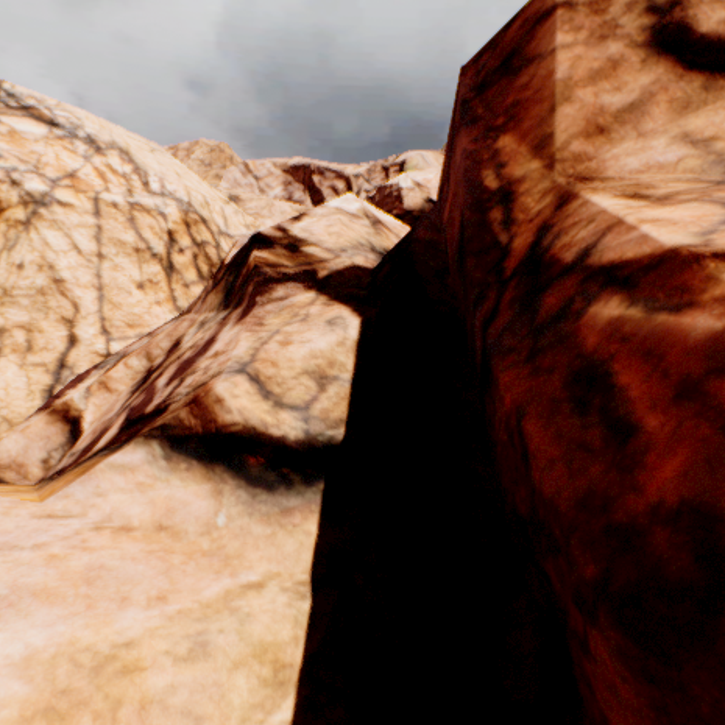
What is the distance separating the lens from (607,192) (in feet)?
10.4

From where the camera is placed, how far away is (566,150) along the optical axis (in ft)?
12.4

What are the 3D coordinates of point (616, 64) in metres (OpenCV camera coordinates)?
(1.73, -2.05, 3.84)

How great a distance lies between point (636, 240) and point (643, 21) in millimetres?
2284

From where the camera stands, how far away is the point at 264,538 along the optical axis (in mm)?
3564

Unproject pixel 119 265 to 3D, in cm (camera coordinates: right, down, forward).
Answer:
(-665, -260, 1315)

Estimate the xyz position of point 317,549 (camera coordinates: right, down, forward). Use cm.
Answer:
(-35, 140, 359)

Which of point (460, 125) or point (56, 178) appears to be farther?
point (56, 178)

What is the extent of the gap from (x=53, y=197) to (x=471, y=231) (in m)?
13.0

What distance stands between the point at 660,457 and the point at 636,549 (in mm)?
337

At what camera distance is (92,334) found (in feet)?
40.8

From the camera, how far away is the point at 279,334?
456 centimetres

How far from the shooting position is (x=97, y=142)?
47.3ft

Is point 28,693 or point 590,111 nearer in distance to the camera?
point 28,693

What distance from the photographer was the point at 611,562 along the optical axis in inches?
72.2

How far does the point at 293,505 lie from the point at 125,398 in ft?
10.1

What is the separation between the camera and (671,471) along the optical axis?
181 cm

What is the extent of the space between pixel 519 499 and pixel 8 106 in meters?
17.2

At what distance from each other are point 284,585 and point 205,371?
203 cm

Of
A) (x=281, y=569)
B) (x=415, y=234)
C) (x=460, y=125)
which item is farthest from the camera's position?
(x=415, y=234)

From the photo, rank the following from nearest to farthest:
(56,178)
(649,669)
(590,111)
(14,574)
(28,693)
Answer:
(649,669) → (28,693) → (14,574) → (590,111) → (56,178)

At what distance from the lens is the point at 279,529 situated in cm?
365

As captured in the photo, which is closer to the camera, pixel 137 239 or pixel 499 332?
pixel 499 332
